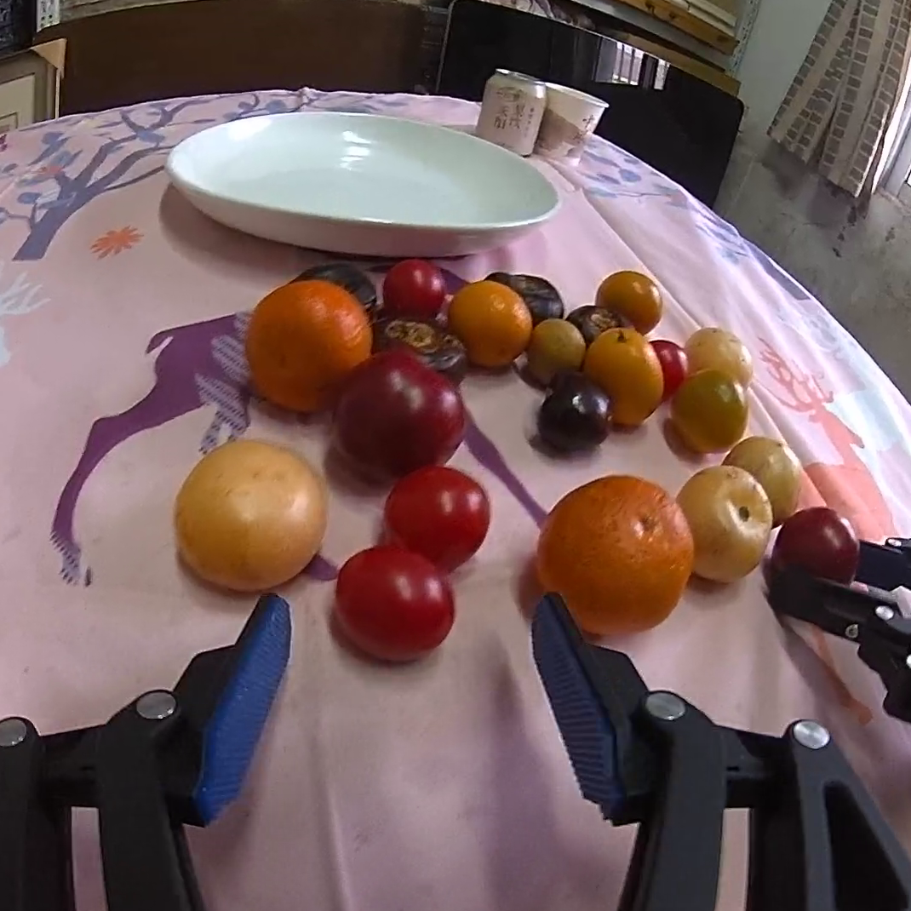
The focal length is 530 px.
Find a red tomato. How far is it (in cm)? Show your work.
Pixel: (392, 599)
Edges: (334, 596), (455, 612)
Span in pixels = sqrt((455 - 334)**2 + (612 - 596)**2) = 122 px
True span ~ 3.1 cm
Distance = focal length * true span / span in pixels = 530 * 3.1 / 122 = 13.5 cm
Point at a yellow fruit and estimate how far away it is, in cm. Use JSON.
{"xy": [248, 515], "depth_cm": 12.8}
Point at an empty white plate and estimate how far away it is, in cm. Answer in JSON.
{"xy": [363, 169], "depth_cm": 34.9}
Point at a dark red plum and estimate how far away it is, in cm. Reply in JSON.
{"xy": [815, 544], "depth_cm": 15.7}
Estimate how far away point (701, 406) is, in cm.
20.0
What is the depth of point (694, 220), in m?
0.413
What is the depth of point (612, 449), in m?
0.205
